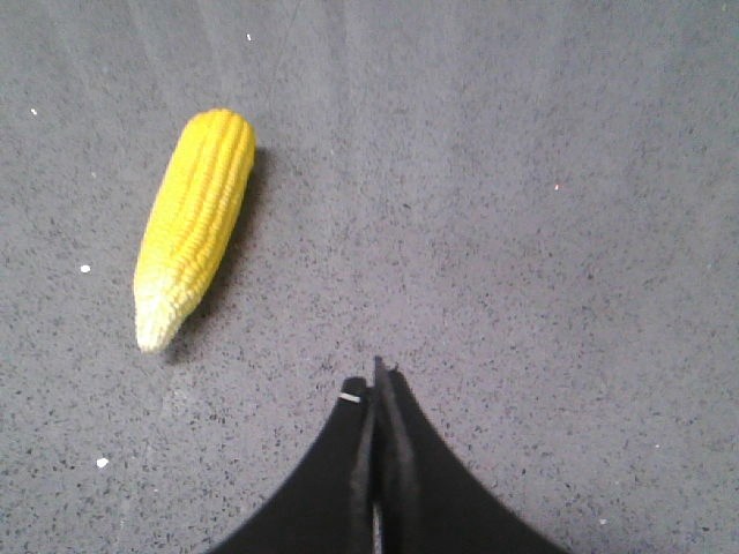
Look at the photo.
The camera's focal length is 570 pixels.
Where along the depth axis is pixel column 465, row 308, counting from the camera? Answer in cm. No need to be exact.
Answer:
33 cm from the camera.
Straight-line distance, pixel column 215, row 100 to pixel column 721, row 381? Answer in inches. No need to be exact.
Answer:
My estimate is 16 in.
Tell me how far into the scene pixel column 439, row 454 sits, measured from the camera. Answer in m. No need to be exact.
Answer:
0.08 m, roughly.
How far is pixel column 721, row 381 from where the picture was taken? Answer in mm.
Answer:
Maybe 301 mm.
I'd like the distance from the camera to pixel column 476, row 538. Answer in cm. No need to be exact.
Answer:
Estimated at 6 cm.
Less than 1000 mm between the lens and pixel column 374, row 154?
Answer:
yes
